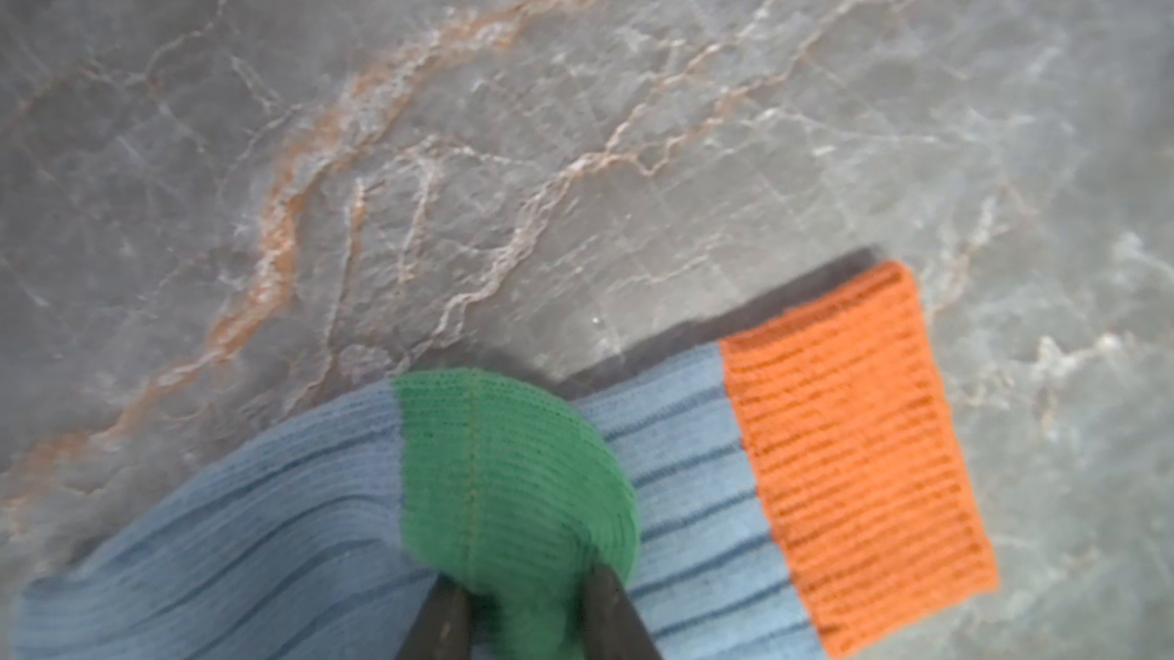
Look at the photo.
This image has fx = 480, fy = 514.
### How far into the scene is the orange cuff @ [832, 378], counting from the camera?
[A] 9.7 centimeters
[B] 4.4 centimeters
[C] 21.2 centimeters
A

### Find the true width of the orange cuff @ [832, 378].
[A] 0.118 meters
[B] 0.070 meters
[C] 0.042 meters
C

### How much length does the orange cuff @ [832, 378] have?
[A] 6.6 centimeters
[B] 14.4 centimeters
A

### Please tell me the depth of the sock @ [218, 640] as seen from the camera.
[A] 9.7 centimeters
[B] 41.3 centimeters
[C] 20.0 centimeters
A

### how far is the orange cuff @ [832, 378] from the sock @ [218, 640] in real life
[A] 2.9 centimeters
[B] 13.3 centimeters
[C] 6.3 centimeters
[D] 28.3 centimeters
B

